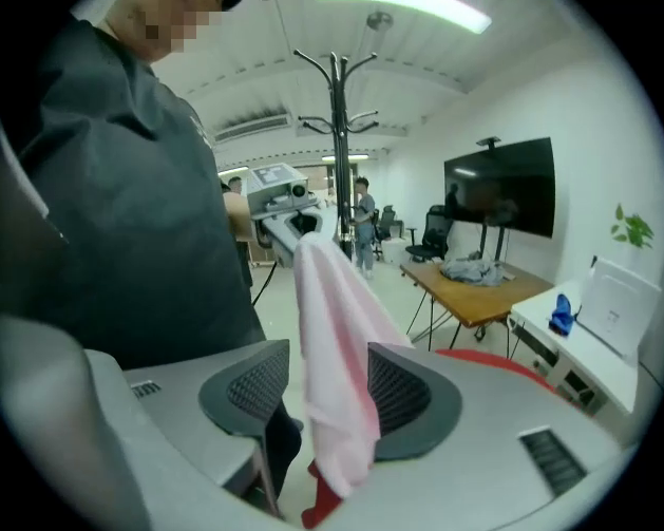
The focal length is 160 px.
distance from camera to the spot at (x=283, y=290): 237 cm
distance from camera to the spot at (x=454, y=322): 141 cm
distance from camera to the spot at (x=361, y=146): 369 cm
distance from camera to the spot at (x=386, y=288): 225 cm
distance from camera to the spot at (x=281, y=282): 267 cm
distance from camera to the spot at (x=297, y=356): 123 cm
